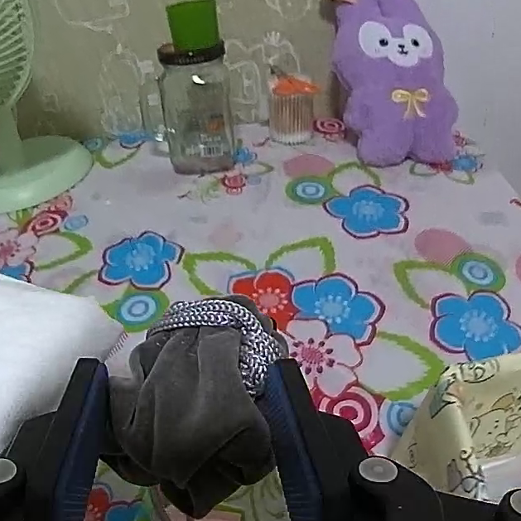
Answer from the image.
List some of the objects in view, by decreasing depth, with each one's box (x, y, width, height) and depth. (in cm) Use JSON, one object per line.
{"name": "toothpick container", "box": [268, 75, 50, 70], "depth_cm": 58.6}
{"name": "glass mason jar", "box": [158, 43, 78, 131], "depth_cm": 51.7}

